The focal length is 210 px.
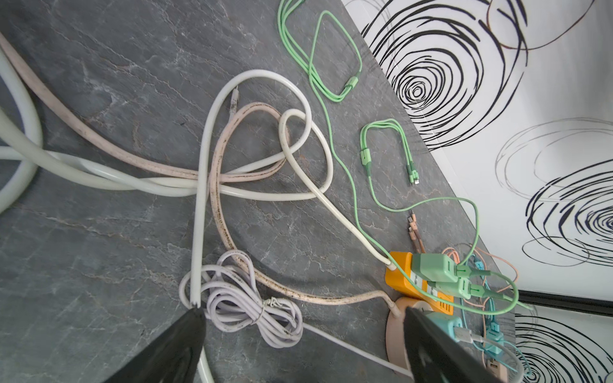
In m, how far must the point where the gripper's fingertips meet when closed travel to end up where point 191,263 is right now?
0.12

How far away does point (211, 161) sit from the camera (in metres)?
0.20

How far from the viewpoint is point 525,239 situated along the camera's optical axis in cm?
58.8

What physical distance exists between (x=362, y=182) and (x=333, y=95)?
0.419ft

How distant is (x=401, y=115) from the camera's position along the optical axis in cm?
43.7

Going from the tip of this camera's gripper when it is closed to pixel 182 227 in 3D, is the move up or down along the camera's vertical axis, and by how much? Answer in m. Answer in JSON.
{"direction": "up", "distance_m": 0.025}

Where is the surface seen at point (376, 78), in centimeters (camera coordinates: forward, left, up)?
(40.1, -13.5, 20.4)

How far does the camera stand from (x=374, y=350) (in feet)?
0.94

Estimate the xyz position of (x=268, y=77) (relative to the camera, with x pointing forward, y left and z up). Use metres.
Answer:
(0.244, 0.040, 0.125)

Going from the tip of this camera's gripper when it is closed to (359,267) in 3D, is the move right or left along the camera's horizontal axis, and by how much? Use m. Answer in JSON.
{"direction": "right", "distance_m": 0.077}

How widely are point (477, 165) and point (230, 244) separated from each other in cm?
59.1

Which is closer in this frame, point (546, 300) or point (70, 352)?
point (70, 352)

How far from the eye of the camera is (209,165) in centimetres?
19.5

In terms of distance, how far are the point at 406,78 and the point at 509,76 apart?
17.0 centimetres

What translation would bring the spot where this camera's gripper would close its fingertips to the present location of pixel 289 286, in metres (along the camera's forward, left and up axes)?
(0.133, 0.015, -0.040)

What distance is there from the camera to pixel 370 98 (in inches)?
14.99

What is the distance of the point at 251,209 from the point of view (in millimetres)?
216

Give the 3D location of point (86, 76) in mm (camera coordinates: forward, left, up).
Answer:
(157, 161, 81)

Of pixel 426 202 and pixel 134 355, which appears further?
pixel 426 202

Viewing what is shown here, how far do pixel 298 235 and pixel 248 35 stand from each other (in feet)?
0.74

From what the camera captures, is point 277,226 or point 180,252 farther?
point 277,226

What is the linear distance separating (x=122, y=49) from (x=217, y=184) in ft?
0.42

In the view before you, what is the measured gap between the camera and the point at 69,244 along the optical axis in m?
0.14

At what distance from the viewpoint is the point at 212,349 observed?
17.7 centimetres

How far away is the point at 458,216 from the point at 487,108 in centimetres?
23.7

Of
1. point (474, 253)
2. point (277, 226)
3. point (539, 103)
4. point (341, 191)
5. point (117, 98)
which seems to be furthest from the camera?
point (474, 253)

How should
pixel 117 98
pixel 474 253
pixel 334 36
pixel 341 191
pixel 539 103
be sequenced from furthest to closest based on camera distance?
pixel 474 253 > pixel 539 103 > pixel 334 36 > pixel 341 191 > pixel 117 98
